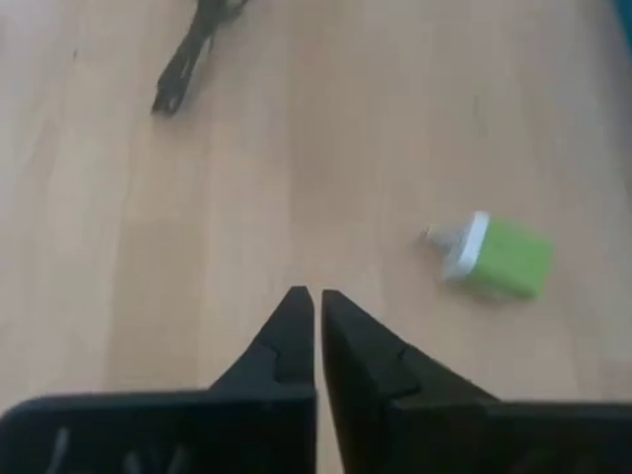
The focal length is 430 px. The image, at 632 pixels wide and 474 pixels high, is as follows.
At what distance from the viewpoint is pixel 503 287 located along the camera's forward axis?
20.8 cm

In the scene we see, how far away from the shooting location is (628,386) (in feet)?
0.729

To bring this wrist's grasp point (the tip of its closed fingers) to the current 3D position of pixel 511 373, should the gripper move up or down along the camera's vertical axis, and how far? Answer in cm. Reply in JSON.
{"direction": "down", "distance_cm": 5.0}

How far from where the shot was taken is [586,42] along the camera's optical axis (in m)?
0.281

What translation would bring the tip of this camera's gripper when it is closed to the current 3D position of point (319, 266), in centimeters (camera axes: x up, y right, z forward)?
(0.2, 0.0, 12.0)

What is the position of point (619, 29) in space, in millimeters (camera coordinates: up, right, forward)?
(131, 192, 284)

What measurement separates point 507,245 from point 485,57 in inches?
5.36

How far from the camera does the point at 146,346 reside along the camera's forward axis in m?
0.212

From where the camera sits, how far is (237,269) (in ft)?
0.743

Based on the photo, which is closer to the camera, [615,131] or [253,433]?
[253,433]

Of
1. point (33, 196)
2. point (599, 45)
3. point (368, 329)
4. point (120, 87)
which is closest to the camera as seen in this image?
point (368, 329)

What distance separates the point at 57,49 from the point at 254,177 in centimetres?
15.8

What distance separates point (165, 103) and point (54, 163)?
7.4 centimetres

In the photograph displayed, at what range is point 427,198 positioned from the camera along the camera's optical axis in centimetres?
24.5

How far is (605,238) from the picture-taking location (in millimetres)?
244

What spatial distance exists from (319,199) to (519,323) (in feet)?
0.400

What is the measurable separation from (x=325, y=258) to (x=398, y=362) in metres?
0.164

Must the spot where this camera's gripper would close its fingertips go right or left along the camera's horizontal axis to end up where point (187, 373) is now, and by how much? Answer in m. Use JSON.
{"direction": "left", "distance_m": 0.066}

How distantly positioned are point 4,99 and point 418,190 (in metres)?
0.256

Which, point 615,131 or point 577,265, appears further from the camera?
point 615,131

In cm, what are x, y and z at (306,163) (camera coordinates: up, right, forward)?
(4.2, -0.6, 24.6)

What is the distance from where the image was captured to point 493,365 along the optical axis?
8.69 inches

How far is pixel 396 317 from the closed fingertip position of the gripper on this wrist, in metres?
0.124

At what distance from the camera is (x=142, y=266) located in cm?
22.4

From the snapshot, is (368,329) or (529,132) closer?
(368,329)

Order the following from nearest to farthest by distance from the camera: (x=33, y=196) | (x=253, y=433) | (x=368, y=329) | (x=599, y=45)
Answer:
(x=253, y=433) < (x=368, y=329) < (x=33, y=196) < (x=599, y=45)

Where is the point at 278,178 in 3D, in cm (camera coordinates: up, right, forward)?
(3.3, -2.2, 24.3)
